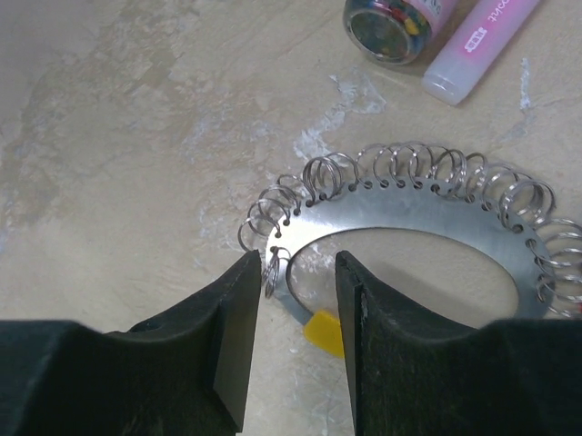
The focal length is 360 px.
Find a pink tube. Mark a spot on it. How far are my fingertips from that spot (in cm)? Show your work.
Where the fingertips would meet: pixel (294, 260), depth ≈ 15.0 cm
Pink tube: pixel (494, 20), depth ≈ 16.8 cm
Ahead = object depth − fingertip depth = 16.8 − 15.0 = 1.8 cm
Right of the fingertips ≈ 9.5 cm
Down from the fingertips ≈ -11.2 cm
Total distance = √(ahead² + right² + down²) = √(1.8² + 9.5² + (-11.2)²) = 14.8 cm
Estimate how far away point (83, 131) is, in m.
0.259
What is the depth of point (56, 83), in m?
0.276
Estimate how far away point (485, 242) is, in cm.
16.5
